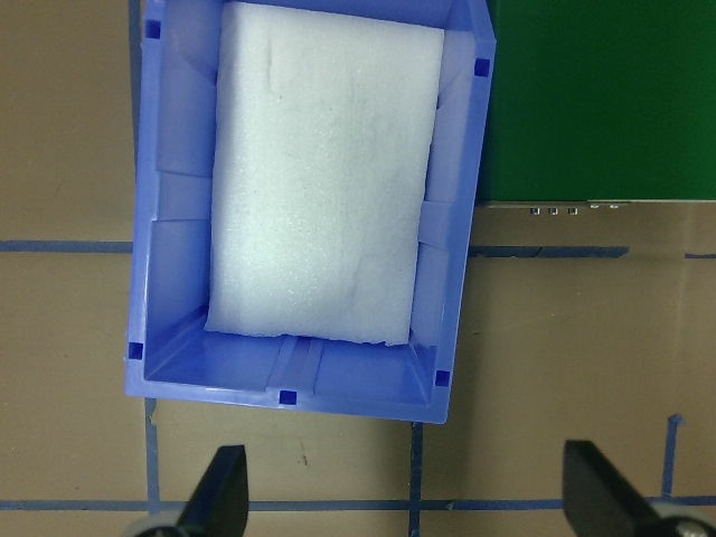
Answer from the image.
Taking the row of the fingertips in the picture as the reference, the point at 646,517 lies below it.
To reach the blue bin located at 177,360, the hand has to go left.
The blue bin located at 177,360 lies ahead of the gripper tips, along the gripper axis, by 19.2 centimetres.
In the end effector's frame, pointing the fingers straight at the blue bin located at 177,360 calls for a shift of 14.0 centimetres to the left and 2.6 centimetres down.
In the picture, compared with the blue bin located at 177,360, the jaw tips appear lower.
